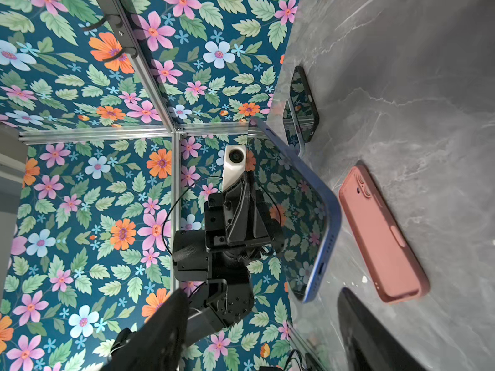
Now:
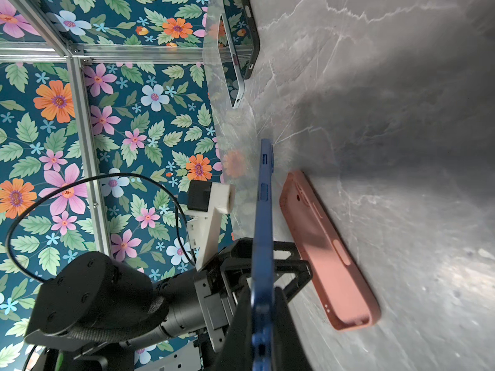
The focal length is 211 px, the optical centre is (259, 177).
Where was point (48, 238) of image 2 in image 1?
[137, 269]
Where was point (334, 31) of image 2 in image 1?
[375, 110]
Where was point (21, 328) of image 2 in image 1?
[104, 349]
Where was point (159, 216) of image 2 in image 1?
hidden
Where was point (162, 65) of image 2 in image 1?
[234, 135]
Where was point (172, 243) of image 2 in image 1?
hidden
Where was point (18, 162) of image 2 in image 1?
[129, 206]
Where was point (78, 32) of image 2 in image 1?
[182, 117]
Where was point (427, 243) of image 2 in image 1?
[460, 245]
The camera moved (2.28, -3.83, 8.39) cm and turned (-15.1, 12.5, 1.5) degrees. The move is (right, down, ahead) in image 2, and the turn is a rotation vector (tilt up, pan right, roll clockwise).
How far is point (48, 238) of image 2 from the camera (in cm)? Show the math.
In image 1: (137, 269)
Lens distortion: small, but non-square pixels can throw off triangulation
Estimated depth ≈ 60.8 cm
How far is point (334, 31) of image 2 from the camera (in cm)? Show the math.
In image 1: (375, 110)
Lens distortion: small, but non-square pixels can throw off triangulation
Estimated depth ≈ 16.1 cm
